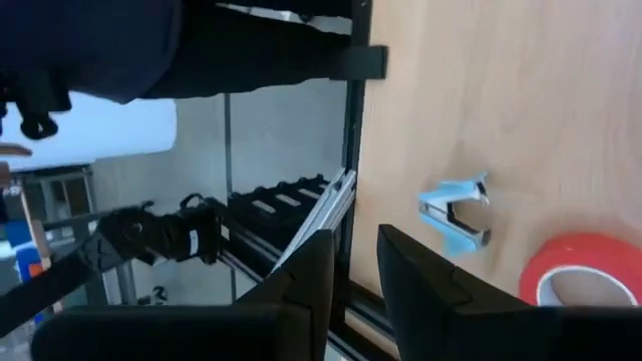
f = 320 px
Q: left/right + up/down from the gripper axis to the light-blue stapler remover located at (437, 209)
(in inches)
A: Right: 2.8 in; down: 1.5 in
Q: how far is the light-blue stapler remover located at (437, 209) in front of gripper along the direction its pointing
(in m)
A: 0.106 m
